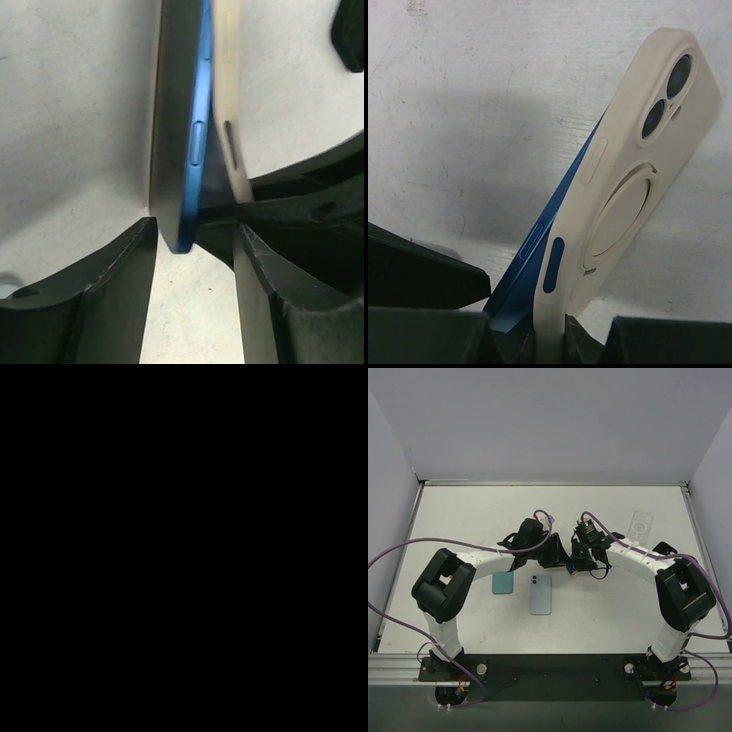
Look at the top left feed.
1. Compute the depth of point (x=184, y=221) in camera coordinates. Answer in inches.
6 in.
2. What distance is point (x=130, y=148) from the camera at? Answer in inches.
8 in.
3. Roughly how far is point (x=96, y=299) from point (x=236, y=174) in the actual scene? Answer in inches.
4 in.
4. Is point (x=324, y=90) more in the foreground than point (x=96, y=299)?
No.
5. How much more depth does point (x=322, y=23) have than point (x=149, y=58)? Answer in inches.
5 in.
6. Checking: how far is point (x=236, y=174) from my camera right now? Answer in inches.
6 in.
